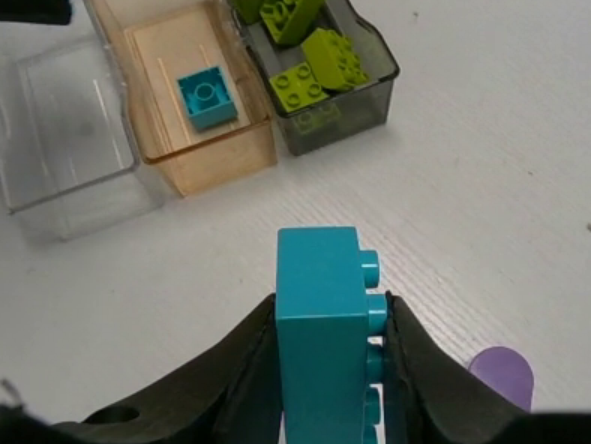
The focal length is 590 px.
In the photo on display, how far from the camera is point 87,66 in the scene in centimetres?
45.7

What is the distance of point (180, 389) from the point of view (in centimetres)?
8.9

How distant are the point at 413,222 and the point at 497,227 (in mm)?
57

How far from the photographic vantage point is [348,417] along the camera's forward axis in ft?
0.453

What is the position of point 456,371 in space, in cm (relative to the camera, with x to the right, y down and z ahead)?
(2.6, 2.4, 9.2)

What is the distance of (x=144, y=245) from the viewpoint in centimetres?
40.4

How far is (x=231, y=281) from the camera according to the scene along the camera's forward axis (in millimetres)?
390

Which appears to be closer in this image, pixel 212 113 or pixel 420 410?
pixel 420 410

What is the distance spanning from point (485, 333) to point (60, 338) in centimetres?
27.1

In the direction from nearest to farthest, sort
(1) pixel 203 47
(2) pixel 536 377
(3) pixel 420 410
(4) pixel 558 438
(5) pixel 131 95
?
1. (4) pixel 558 438
2. (3) pixel 420 410
3. (2) pixel 536 377
4. (5) pixel 131 95
5. (1) pixel 203 47

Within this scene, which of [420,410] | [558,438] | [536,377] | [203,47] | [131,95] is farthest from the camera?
[203,47]

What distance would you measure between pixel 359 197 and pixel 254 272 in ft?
0.287

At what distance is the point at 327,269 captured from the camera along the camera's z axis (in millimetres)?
132

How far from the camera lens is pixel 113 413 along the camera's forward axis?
7.9 cm

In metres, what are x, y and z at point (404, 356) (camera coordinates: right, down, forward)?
(0.019, 0.023, 0.100)

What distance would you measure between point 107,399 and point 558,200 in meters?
0.323

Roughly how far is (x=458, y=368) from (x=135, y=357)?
1.041ft

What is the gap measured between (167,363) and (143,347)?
0.062 feet

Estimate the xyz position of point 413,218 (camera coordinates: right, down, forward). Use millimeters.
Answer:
(80, -2, 395)

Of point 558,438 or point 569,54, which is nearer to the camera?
point 558,438

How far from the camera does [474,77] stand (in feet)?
1.403

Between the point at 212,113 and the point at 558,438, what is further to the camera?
the point at 212,113

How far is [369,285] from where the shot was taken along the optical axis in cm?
13.7
